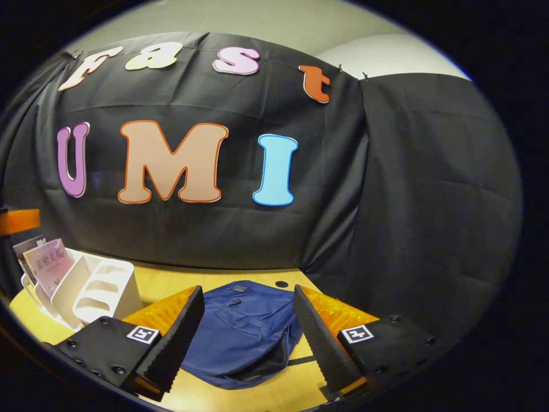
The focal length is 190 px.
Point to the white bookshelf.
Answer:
(99, 289)

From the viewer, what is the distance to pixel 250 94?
587 mm

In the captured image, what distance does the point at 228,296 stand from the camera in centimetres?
38.9

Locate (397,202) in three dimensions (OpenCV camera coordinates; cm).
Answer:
(57.0, -2.4, 71.5)

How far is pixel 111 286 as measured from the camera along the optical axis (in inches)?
9.27

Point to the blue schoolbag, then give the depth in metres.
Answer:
(242,332), 0.273 metres

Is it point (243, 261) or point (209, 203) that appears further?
point (243, 261)

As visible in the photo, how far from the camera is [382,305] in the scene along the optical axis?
2.231ft

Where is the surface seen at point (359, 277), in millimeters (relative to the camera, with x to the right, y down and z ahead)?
(459, 416, 829)

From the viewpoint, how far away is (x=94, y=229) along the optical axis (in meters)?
0.452

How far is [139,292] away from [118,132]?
62.9cm

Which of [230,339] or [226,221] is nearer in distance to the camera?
[230,339]

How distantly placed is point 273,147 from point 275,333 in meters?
0.655

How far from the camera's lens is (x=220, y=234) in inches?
26.04

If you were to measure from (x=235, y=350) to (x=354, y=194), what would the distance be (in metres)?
0.825

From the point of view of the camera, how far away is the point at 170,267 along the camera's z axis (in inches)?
25.25

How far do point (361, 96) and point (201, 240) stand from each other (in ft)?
3.860

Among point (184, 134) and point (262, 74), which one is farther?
point (262, 74)

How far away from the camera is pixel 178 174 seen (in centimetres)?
54.2

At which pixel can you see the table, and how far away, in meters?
[159,283], 0.506 meters
